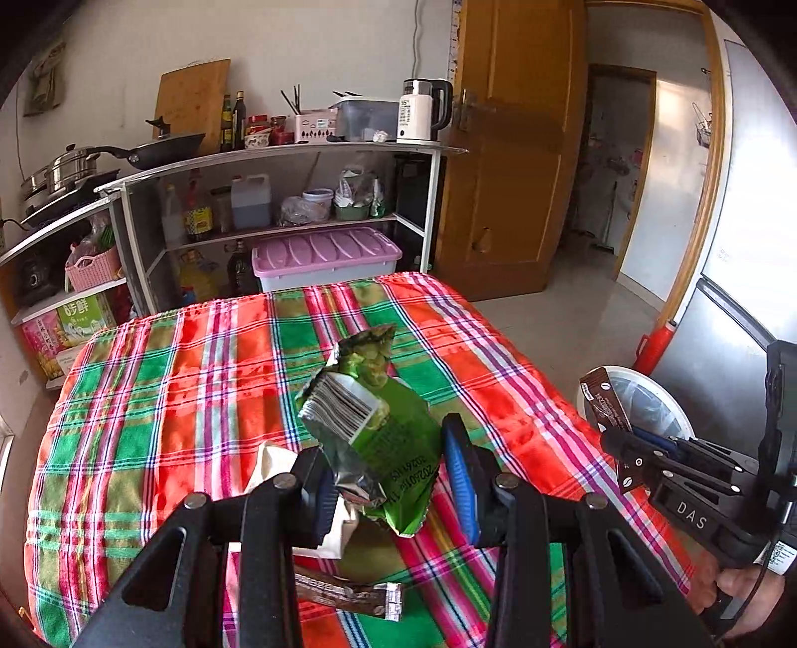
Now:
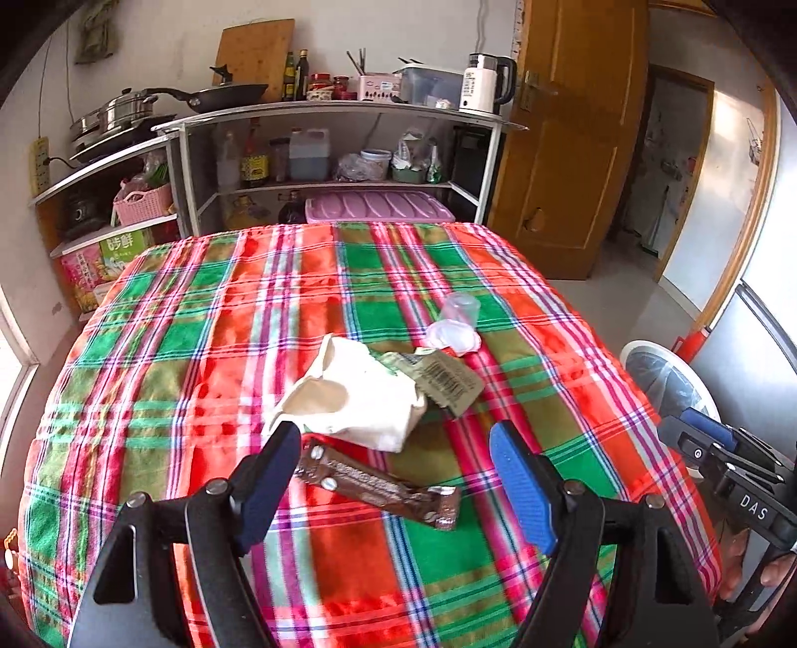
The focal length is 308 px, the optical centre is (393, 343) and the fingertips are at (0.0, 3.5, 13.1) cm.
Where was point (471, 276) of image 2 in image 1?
[411, 340]
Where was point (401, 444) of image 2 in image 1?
[340, 553]
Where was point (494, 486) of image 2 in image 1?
[440, 574]
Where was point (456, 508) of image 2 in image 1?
[403, 600]
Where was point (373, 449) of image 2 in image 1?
[319, 558]
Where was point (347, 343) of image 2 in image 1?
[281, 451]
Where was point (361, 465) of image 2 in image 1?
[309, 572]
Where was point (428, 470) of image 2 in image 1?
[373, 567]
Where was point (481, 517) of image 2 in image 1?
[429, 604]
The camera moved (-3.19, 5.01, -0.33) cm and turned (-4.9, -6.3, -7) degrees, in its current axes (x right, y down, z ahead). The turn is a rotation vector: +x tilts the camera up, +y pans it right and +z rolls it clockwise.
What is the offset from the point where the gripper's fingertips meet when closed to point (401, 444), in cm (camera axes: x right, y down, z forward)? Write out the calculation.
In image 1: (340, 553)
Lens distortion: too large to triangulate
Depth by eye: about 15.9 cm
Right of the camera: about 0.4 cm
Down from the camera: about 5.4 cm
From the fingertips = (right, down, depth) - fingertips = (0.4, 5.4, 15.9) - (0.0, 3.5, 13.1) = (0.4, 1.9, 2.8) cm
Between the fingers? no
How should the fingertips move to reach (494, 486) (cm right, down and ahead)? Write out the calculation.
In image 1: (440, 574)
Lens distortion: too large to triangulate
Depth by eye: about 16.6 cm
Right of the camera: about 6.1 cm
Down from the camera: about 8.8 cm
From the fingertips = (right, down, depth) - fingertips = (6.1, 8.8, 16.6) - (0.0, 3.5, 13.1) = (6.1, 5.3, 3.5) cm
Between the fingers? no
